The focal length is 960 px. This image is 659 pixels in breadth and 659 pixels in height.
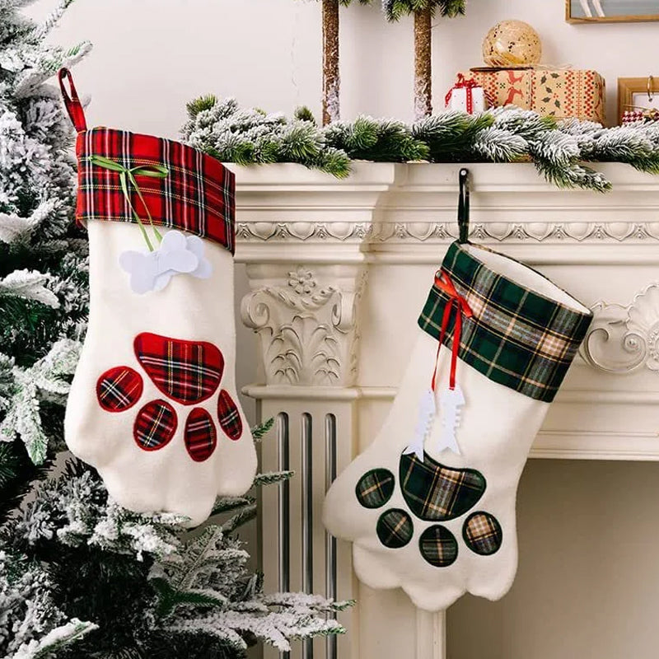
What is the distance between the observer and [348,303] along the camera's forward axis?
1.31m

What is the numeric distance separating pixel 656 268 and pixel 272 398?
561 millimetres

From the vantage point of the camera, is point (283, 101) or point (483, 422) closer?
point (483, 422)

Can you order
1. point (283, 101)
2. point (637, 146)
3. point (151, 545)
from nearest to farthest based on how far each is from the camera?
point (151, 545)
point (637, 146)
point (283, 101)

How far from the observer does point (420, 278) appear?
1.36 metres

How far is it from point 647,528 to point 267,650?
698 mm

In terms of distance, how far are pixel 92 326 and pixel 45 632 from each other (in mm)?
324

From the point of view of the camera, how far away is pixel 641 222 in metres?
1.29

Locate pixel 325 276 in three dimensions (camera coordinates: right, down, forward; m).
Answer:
(-0.01, -0.07, 1.32)

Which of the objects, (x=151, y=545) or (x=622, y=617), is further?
(x=622, y=617)

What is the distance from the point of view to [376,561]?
1.32 metres

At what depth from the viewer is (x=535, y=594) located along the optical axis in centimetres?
170

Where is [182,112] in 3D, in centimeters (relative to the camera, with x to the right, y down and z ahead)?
(-25, -37, 164)

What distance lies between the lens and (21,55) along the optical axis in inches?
42.2

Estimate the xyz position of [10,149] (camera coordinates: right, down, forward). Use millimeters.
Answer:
(-346, -195, 1042)

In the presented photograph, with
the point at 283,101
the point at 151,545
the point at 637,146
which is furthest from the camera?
the point at 283,101

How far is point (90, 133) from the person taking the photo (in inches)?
40.9

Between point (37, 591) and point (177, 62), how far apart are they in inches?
37.6

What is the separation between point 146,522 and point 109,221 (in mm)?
324

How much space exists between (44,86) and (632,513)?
117 centimetres

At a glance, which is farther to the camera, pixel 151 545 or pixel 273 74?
pixel 273 74

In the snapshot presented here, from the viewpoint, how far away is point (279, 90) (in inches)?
63.2

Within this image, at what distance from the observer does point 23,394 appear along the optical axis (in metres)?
0.99
